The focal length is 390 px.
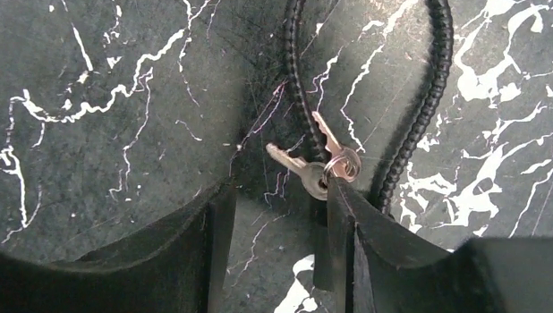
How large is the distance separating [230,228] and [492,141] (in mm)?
111

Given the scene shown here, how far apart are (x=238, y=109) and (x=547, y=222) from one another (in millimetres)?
144

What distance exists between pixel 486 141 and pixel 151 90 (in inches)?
5.49

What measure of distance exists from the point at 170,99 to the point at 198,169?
3.3 cm

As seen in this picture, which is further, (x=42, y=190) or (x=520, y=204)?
(x=42, y=190)

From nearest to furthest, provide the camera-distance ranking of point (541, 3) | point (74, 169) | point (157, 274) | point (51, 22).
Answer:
point (157, 274), point (541, 3), point (51, 22), point (74, 169)

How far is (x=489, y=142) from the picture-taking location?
154 mm

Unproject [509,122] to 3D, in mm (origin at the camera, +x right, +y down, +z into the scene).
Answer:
(94, -13, 151)

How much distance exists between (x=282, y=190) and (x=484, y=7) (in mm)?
108

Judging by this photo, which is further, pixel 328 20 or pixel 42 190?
pixel 42 190

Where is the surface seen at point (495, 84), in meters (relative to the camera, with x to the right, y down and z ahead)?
(0.086, -0.028, 0.145)

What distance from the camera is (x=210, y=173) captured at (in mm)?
173

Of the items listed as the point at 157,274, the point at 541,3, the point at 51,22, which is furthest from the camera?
the point at 51,22

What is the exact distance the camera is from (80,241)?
195 mm

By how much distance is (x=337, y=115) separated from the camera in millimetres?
157

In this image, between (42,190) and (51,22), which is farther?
(42,190)

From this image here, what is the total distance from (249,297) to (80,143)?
4.22 inches

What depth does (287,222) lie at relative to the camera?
178 mm

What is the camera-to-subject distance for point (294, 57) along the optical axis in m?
0.147

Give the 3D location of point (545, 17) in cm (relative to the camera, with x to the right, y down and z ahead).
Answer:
(9.9, -5.1, 13.4)

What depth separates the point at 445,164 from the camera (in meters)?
0.160

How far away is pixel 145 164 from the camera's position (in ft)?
0.574

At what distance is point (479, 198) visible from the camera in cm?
16.4
